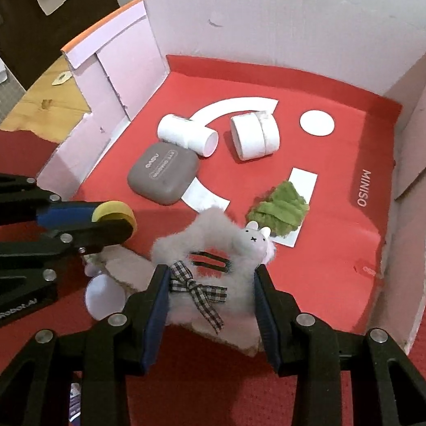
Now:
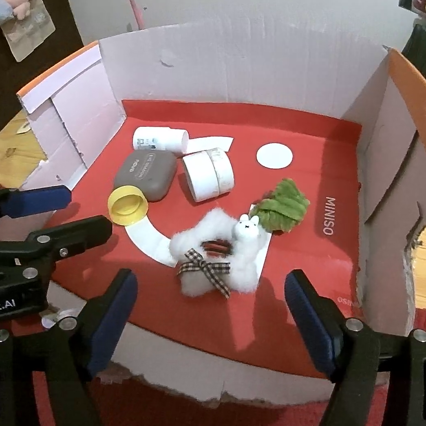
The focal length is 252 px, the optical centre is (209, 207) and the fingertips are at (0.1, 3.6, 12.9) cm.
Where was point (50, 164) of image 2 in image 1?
[94, 117]
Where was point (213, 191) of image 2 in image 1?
[259, 151]
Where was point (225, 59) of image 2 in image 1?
[274, 26]
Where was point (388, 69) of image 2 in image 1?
out of view
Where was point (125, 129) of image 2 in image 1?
[169, 83]
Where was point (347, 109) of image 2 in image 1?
[390, 88]
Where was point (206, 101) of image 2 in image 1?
[253, 63]
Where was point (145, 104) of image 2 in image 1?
[190, 60]
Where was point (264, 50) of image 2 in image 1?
[314, 22]
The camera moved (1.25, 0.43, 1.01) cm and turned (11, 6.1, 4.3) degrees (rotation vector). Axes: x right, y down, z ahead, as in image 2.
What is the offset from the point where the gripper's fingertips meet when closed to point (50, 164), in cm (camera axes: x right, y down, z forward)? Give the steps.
Match in image 1: (94, 117)
Lens distortion: too large to triangulate
Estimated depth ≈ 20.0 cm
Right of the camera ≈ -14.9 cm
Down from the camera ≈ -4.0 cm
Offset = (right, down, depth) - fingertips = (-14.9, -4.0, 20.0) - (0.1, 3.6, 12.9) = (-15.0, -7.6, 7.1) cm
Would the fingertips close on that exact spot? no
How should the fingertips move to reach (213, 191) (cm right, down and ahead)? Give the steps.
Match in image 1: (259, 151)
Lens distortion: too large to triangulate
Estimated depth ≈ 18.0 cm
Right of the camera = (x - centre x) · depth / focal length = (213 - 209) · 18.0 / 252 = 0.3 cm
Down from the camera = (y - centre y) · depth / focal length = (191 - 207) · 18.0 / 252 = -1.1 cm
Offset = (right, down, depth) - fingertips = (0.3, -1.1, 18.0) - (0.1, 3.6, 12.9) = (0.2, -4.7, 5.1) cm
Would the fingertips close on that exact spot? no
